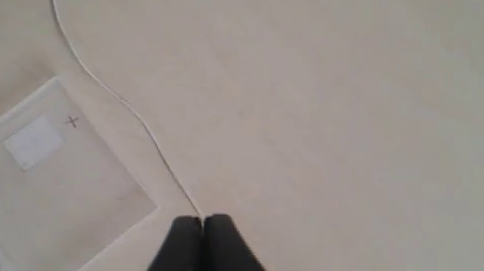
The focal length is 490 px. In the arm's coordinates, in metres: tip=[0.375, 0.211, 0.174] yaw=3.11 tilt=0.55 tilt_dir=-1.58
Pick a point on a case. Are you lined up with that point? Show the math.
Case: pixel (75, 195)
Going straight down, the gripper lands at: (194, 230)
Offset right in the picture ~ -0.076 m
Offset up in the picture ~ 0.021 m
Picture right, in the arm's axes = (cos(yaw), sin(yaw)) = (cos(3.11), sin(3.11)) = (-1.000, 0.032)
Picture up, in the arm's axes = (-sin(yaw), cos(yaw)) = (-0.032, -1.000)
Move = offset right * picture right + offset up * picture up = -0.076 * (-1.000, 0.032) + 0.021 * (-0.032, -1.000) = (0.075, -0.023) m
Goal = tip + move = (0.375, 0.211) + (0.075, -0.023) = (0.450, 0.188) m
Distance to move = sqrt(0.075**2 + (-0.023)**2) = 0.078 m
Lined up (within 0.02 m)? 0.078 >= 0.02, so no
